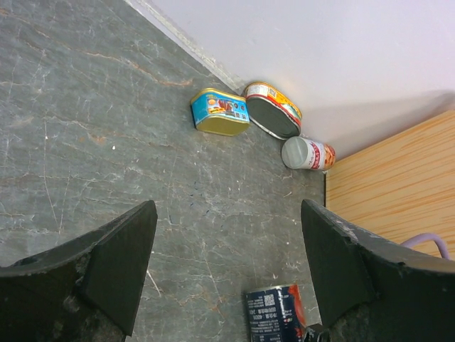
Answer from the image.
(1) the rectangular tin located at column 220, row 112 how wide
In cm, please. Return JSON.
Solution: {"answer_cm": 6.9}
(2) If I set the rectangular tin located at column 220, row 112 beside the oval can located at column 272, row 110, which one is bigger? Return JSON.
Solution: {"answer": "oval can"}
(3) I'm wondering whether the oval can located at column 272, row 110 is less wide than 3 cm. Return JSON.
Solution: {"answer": false}
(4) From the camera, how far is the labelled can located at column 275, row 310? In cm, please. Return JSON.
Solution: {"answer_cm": 34.7}
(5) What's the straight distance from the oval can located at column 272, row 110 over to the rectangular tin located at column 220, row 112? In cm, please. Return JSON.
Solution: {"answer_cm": 14.5}
